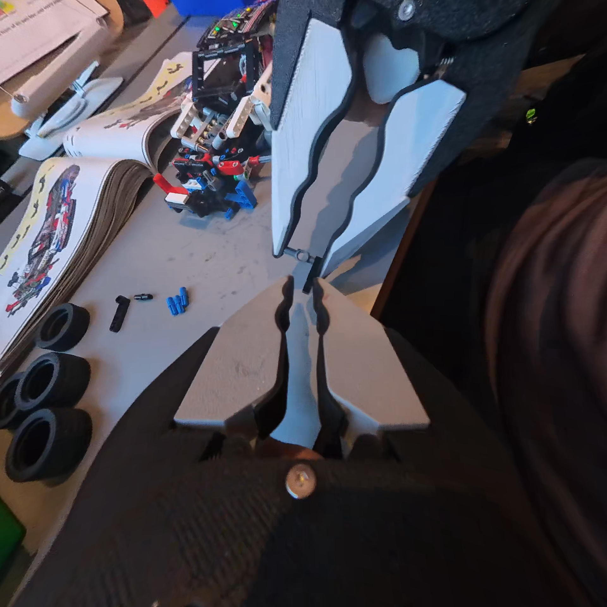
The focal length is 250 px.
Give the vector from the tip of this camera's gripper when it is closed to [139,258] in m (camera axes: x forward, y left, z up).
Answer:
(0.096, 0.159, 0.029)

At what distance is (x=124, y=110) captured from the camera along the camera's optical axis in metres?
0.372

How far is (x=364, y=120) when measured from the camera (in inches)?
6.07

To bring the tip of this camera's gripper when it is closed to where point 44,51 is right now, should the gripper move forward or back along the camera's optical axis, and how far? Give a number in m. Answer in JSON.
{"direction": "forward", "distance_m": 0.226}

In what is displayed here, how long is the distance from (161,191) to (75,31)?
0.377 metres

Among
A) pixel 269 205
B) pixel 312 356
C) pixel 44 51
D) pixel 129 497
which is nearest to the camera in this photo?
pixel 129 497

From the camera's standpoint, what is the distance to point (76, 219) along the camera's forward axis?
26.8 cm

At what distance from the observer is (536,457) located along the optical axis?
0.456ft

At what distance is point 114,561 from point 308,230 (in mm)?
186

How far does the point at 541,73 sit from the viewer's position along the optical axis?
0.869 metres

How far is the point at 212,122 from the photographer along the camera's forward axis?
244mm

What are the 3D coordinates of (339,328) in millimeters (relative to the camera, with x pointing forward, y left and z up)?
(94, -13, -9)

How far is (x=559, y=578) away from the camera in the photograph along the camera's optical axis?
4.1cm

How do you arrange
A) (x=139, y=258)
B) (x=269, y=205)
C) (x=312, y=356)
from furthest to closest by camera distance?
(x=139, y=258) > (x=269, y=205) > (x=312, y=356)

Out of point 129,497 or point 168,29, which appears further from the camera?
point 168,29

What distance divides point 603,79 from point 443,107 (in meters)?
0.791

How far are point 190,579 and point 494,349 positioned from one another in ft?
0.692

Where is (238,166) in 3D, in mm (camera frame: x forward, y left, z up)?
(211, 54, 113)

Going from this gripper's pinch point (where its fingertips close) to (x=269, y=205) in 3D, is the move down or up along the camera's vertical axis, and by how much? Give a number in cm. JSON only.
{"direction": "up", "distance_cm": 7.0}

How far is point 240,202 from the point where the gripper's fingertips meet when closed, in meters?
0.116

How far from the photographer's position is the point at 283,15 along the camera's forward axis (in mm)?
101

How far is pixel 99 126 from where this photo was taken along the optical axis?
32.8cm

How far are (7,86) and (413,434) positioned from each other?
634mm

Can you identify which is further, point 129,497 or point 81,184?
point 81,184

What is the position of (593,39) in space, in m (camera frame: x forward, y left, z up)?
(0.159, -0.181, 0.165)

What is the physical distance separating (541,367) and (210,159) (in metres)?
0.288
